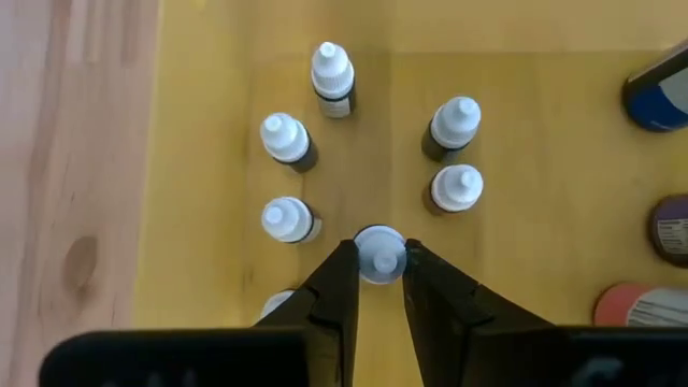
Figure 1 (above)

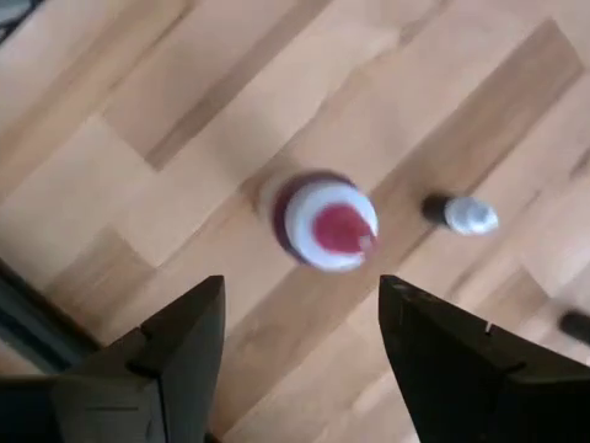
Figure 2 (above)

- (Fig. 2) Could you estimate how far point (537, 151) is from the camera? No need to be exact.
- 0.25 m.
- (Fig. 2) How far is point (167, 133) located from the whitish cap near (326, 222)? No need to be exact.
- 0.12 m.
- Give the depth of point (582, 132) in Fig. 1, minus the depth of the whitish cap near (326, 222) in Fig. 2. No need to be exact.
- 0.05 m.
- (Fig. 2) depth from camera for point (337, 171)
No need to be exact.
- 0.22 m.
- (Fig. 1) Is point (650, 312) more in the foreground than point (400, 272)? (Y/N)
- N.
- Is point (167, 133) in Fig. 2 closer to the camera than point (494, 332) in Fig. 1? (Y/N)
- N.
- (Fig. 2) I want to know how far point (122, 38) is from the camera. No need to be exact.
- 0.19 m.
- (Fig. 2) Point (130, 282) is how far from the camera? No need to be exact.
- 0.21 m.
